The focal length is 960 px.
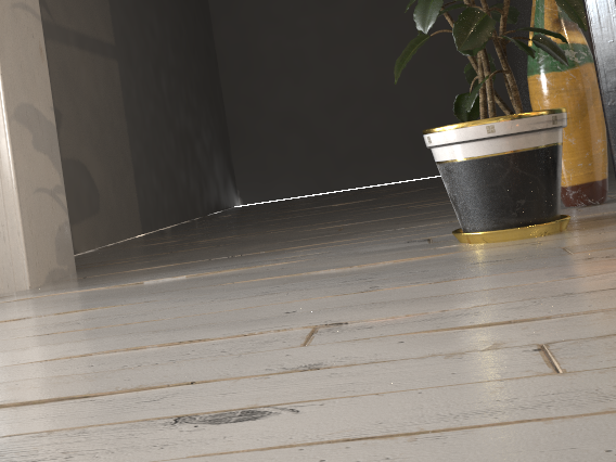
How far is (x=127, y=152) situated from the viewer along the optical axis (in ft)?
18.8

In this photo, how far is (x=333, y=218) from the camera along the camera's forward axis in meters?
4.47

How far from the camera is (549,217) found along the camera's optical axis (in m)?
2.38

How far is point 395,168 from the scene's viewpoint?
8.88 m

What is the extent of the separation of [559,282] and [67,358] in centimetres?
80

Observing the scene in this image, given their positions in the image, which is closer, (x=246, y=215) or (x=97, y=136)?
(x=97, y=136)

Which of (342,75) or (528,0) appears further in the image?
(342,75)

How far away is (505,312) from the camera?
1396 mm

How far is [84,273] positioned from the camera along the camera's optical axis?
335 centimetres

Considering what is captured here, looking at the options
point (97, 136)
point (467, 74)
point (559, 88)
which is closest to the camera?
point (467, 74)

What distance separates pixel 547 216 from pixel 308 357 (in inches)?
49.1

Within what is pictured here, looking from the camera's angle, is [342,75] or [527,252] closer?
[527,252]

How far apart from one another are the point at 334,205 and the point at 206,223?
0.81 metres

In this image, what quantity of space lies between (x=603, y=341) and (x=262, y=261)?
5.50ft

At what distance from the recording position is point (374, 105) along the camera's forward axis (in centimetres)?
886

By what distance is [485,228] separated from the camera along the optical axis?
238 centimetres

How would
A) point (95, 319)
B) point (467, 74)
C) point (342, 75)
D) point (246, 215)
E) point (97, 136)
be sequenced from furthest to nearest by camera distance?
1. point (342, 75)
2. point (246, 215)
3. point (97, 136)
4. point (467, 74)
5. point (95, 319)

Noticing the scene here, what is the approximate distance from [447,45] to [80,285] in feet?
21.1

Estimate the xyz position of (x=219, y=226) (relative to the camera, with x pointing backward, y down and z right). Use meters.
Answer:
(-5.48, -0.03, -0.50)

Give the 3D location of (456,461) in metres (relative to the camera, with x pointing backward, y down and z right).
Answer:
(-0.78, 0.18, 0.11)

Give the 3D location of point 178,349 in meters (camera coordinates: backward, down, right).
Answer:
(-1.50, 0.18, -0.20)

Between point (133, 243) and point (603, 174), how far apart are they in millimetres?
2690

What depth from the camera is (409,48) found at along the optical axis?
8.28ft
